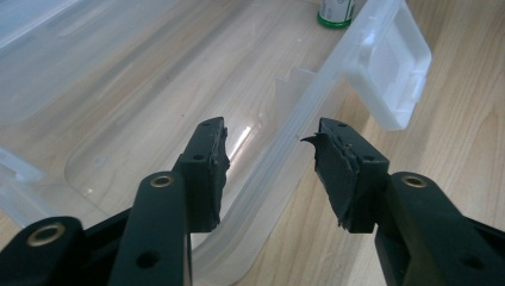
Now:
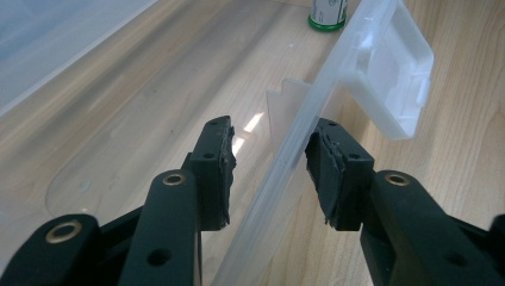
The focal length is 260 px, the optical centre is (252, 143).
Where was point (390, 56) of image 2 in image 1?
[389, 53]
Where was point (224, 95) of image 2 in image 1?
[233, 84]
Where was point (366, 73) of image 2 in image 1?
[367, 68]
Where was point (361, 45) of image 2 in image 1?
[364, 42]
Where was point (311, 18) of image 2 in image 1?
[320, 15]
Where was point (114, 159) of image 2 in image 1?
[129, 138]
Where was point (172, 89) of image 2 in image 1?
[184, 76]
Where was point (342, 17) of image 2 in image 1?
[350, 15]
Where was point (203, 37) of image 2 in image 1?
[215, 28]
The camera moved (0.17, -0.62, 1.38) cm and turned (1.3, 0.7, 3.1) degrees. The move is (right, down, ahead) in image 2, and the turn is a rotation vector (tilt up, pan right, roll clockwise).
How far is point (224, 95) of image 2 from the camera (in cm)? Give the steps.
In image 1: (233, 84)
Lens distortion: small
With the camera's turn undone = (233, 84) rotated by (-1.3, -0.7, -3.1) degrees = (227, 91)
Parallax in y = 91 − 95 = -4 px, too small to triangulate
Depth ≈ 23.1 cm
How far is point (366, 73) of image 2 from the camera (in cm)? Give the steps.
In image 1: (367, 68)
Lens distortion: small
With the camera's turn undone = (367, 68) rotated by (-1.3, -0.7, -3.1) degrees = (358, 69)
Parallax in x = 358 − 366 = -8 px, too small to triangulate
Depth ≈ 10.8 cm
